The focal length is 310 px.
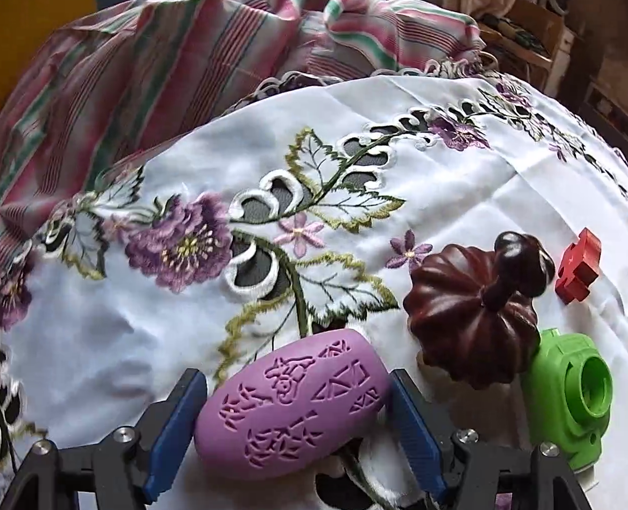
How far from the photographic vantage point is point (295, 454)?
8.4 cm

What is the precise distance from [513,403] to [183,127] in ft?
1.196

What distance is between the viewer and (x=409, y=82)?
0.273 m

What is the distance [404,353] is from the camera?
0.424 feet

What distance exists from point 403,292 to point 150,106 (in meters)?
0.324

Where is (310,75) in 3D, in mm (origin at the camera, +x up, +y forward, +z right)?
(181, 271, -1)

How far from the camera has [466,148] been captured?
22.3cm

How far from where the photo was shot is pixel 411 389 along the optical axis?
0.311 ft

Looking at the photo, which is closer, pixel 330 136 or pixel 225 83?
pixel 330 136

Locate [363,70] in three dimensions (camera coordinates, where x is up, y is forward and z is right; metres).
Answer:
(0.205, 0.292, 0.057)

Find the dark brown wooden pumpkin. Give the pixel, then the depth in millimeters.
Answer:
(472, 320), 102 millimeters

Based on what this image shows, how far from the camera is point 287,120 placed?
0.221 meters

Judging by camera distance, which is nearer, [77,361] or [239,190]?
[77,361]

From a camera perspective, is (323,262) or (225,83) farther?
(225,83)

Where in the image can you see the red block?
(577, 266)

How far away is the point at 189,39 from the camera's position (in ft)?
0.834

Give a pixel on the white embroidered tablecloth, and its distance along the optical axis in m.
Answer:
(472,190), 0.194 m

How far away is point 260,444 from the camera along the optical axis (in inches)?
3.22

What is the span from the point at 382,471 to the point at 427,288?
76mm

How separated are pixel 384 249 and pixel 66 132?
0.388 m
